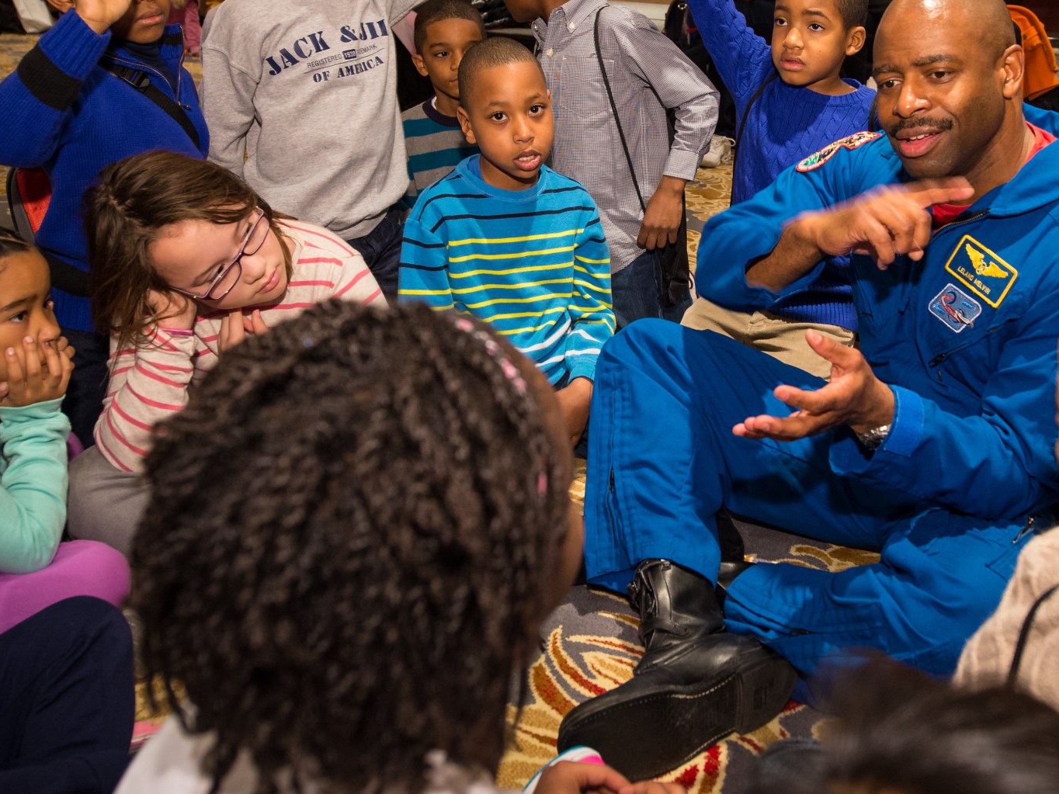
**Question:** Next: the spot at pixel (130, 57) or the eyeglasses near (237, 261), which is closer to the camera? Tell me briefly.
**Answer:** the eyeglasses near (237, 261)

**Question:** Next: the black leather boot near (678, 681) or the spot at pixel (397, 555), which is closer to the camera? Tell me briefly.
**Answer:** the spot at pixel (397, 555)

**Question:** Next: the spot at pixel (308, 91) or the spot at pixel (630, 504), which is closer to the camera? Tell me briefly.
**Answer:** the spot at pixel (630, 504)

